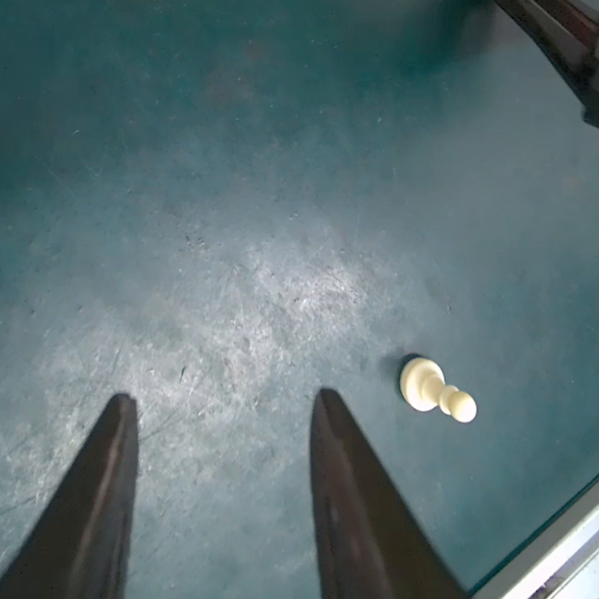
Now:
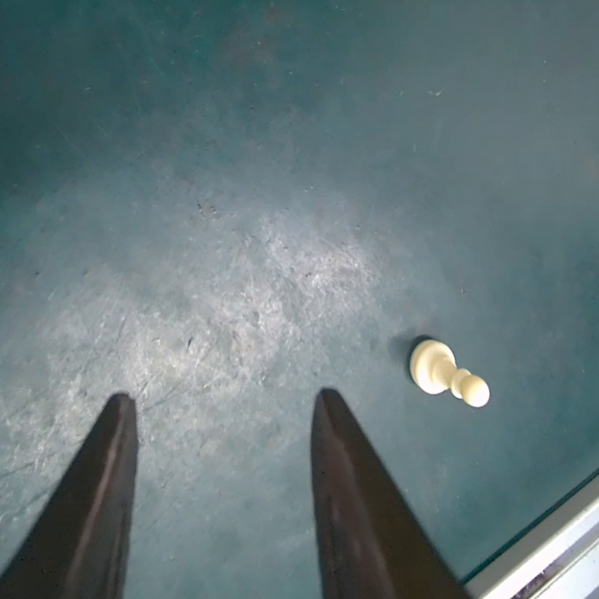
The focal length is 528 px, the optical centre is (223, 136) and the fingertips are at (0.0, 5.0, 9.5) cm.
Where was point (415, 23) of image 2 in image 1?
[389, 52]
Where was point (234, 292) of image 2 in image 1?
[225, 320]
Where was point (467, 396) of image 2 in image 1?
[456, 413]
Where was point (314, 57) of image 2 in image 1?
[292, 90]
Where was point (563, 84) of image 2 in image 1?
[535, 103]
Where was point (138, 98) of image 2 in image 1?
[125, 137]
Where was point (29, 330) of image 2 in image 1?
[26, 367]
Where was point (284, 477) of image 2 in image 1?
[281, 499]
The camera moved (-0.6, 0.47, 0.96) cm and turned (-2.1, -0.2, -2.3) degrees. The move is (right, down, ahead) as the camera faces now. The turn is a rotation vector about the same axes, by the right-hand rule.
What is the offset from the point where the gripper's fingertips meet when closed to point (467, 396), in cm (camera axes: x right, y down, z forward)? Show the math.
Match in image 1: (456, 413)
Lens distortion: small
Without the rotation = (456, 413) rotated by (2.1, 0.2, 2.3) degrees = (443, 398)
Shift in x = 443 - 467 = -24 px
Pixels from centre = 443 - 223 = 220 px
Depth = (focal length · move right - pixels from centre · move ahead) / shift = (528 · (-0.6) - 220 · 0.96) / (-24) = (-316.8 - 211.2) / (-24) = -528 / (-24) = 22.0 cm
Right of the camera ≈ 10.2 cm
Down from the camera ≈ 10.2 cm
From the fingertips = (right, down, depth) - fingertips = (10.2, 10.2, 22.0) - (0.0, 5.0, 9.5) = (10.2, 5.2, 12.5) cm
Between the fingers? no
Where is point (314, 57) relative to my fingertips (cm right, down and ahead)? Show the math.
Match in image 1: (292, 90)
Lens distortion: small
Without the rotation = (292, 90) rotated by (2.1, 0.2, 2.3) degrees = (296, 73)
Shift in x = 296 - 314 = -18 px
Pixels from centre = 296 - 223 = 73 px
Depth = (focal length · move right - pixels from centre · move ahead) / shift = (528 · (-0.6) - 73 · 0.96) / (-18) = (-316.8 - 70.08) / (-18) = -386.88 / (-18) = 21.5 cm
Right of the camera ≈ 3.7 cm
Down from the camera ≈ -3.0 cm
From the fingertips = (right, down, depth) - fingertips = (3.7, -3.0, 21.5) - (0.0, 5.0, 9.5) = (3.7, -8.0, 12.0) cm
Between the fingers? no
